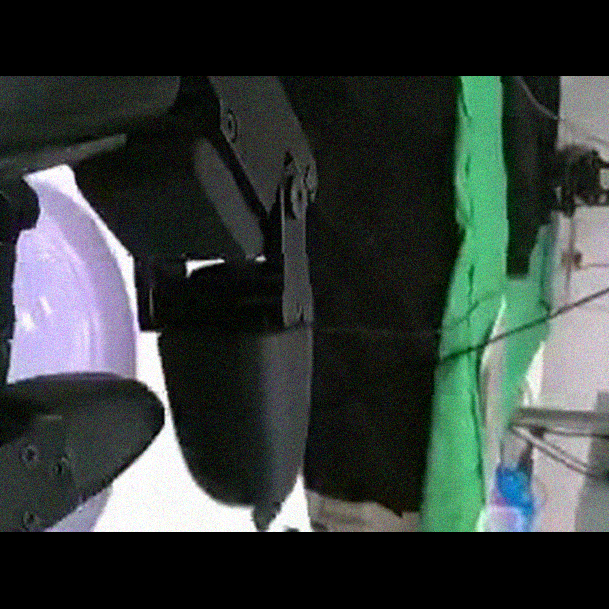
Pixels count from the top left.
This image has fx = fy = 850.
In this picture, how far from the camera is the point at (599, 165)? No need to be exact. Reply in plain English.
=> The depth is 1339 mm.
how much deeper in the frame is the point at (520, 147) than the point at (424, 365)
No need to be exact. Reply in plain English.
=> The gap is 169 mm.
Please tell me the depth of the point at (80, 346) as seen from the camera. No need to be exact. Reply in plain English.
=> Looks like 446 mm.
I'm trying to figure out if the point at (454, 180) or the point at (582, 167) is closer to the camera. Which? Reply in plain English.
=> The point at (454, 180) is closer.
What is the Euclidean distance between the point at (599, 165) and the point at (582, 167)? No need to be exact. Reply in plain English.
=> Somewhere around 26 mm.
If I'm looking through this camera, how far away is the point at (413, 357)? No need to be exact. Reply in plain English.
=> The camera is 1036 mm from the point at (413, 357).
